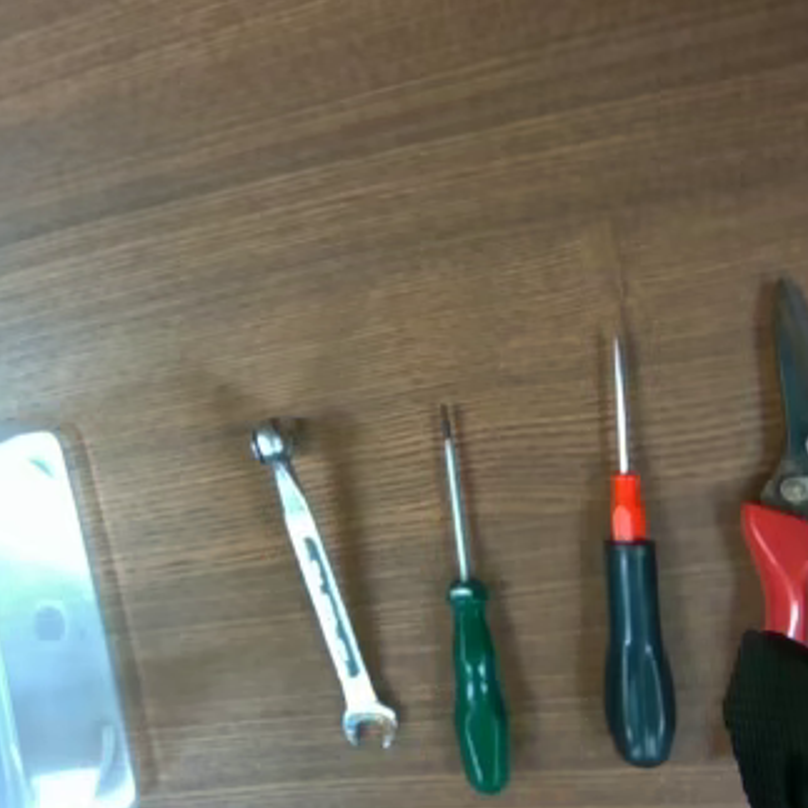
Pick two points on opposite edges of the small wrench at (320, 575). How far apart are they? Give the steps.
Actual span ≈ 12.0 cm
Edge pixels: (269, 420), (370, 724)
Span in the image = √((370 - 269)² + (724 - 420)²) = 320 px
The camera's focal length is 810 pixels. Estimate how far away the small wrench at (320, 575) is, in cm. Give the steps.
Depth = focal length · actual span / span in the image = 810 · 12.0 / 320 = 30.4 cm
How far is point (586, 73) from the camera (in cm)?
30.9
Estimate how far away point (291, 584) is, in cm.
31.6
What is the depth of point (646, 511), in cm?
29.2
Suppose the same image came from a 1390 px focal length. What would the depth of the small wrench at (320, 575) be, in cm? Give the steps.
Depth = focal length · actual span / span in the image = 1390 · 12.0 / 320 = 52.1 cm
